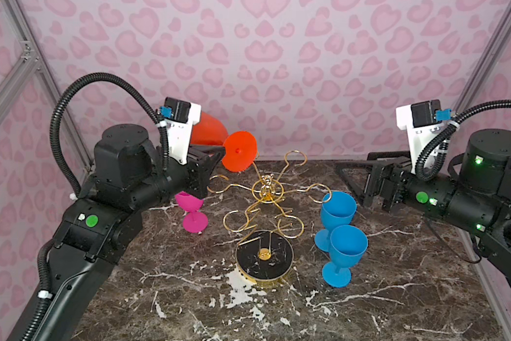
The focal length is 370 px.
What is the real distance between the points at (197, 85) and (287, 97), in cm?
26.5
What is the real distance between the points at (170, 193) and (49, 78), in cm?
70.1
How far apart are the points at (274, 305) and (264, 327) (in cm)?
6.0
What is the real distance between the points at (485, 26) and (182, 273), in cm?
100.6
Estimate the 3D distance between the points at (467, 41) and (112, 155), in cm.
97.8
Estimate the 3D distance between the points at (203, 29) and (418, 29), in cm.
55.0
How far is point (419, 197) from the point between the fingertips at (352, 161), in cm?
12.4
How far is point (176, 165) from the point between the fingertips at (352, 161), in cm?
27.1
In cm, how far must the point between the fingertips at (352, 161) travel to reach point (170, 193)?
28.3
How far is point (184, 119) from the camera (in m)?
0.529
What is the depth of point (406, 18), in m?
0.921
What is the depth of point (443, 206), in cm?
45.5
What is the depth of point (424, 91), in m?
1.075
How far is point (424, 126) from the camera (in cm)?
46.1
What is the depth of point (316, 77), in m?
1.039
